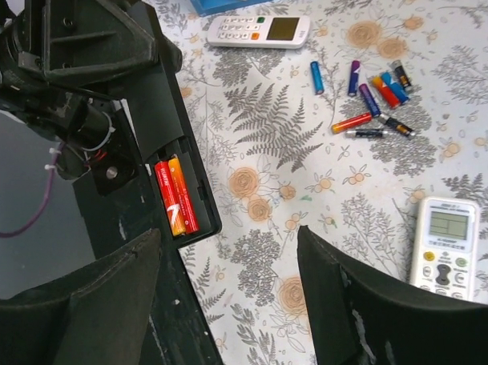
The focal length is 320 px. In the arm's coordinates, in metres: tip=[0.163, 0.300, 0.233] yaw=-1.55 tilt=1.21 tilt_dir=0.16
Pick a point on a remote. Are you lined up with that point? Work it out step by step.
Remote: pixel (163, 112)
Going straight down, the gripper lands at: (300, 271)
Gap right in the picture ≈ -0.038 m
Gap up in the picture ≈ 0.072 m
Picture right, in the arm's axes = (cos(yaw), sin(yaw)) = (cos(-1.55), sin(-1.55)) = (0.021, -1.000)
Picture up, in the arm's axes = (-sin(yaw), cos(yaw)) = (1.000, 0.021)
Move = gap right · picture right + gap up · picture up = -0.038 · (0.021, -1.000) + 0.072 · (1.000, 0.021) = (0.071, 0.040) m
Target = tip + move = (0.163, 0.300) + (0.071, 0.040) = (0.234, 0.340) m
Length of the move = √(0.071² + 0.040²) = 0.081 m
Lined up (within 0.02 m)? 0.081 ≥ 0.02, so no
